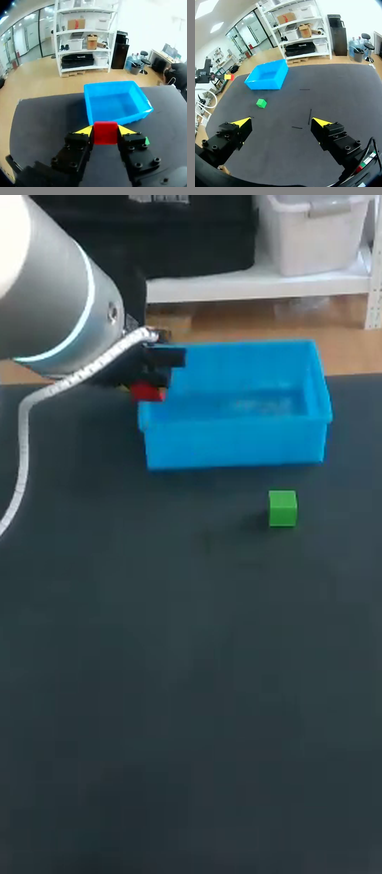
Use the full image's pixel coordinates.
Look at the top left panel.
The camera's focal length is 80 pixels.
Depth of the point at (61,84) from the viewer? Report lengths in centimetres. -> About 154.5 cm.
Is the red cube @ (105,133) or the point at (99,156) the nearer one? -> The red cube @ (105,133).
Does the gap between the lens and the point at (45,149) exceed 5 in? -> Yes.
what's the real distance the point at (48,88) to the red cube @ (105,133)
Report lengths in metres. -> About 1.651 m.
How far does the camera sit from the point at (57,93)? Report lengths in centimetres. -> About 137.8 cm.
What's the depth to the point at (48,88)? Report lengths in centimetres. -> About 146.7 cm.
